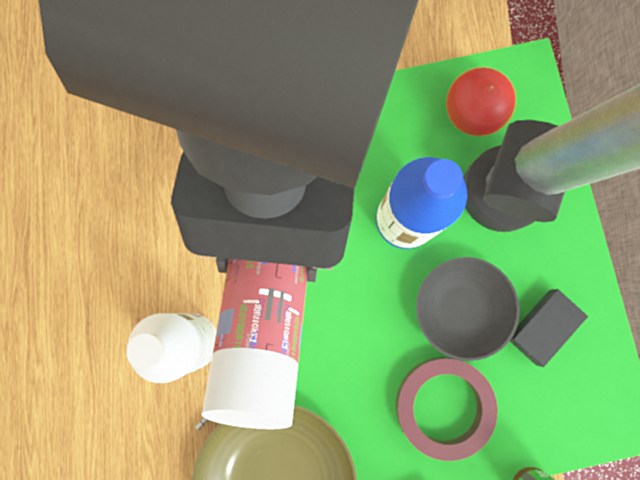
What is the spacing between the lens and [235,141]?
0.225 meters

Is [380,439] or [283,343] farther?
[380,439]

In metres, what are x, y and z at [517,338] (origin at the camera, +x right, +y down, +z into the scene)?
(0.220, 0.110, 0.664)

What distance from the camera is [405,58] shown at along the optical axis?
733 mm

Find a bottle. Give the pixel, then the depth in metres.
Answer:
(170, 345), 0.534 metres

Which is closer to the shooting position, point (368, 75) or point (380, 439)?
point (368, 75)

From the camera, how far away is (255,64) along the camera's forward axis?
192 millimetres

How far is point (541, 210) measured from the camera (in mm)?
585

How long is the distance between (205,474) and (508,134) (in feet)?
1.587

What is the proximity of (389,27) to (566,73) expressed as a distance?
53.60 inches

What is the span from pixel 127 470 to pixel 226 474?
0.372 ft

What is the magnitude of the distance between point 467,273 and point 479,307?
0.138ft

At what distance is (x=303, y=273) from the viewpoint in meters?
0.434

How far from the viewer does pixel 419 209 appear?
0.528m

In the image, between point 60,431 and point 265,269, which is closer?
point 265,269

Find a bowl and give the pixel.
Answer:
[467,309]

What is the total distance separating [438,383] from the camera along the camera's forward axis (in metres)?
0.683

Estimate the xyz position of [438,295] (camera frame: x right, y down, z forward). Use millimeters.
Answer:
(137, 64, 691)

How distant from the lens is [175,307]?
696mm
